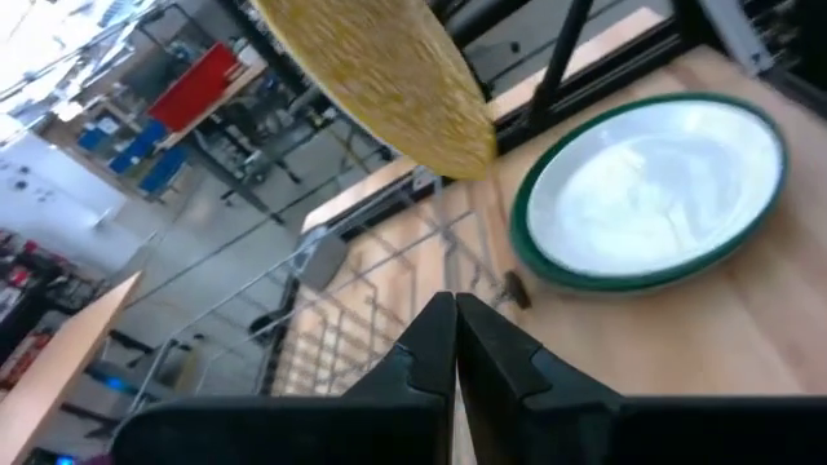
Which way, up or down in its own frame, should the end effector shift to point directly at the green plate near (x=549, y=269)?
Down
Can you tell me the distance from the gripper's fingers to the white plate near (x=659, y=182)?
40.7 cm
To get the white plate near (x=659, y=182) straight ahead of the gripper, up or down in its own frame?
Down
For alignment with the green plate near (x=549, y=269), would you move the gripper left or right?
Right
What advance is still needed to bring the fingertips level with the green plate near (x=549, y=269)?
28.6 cm
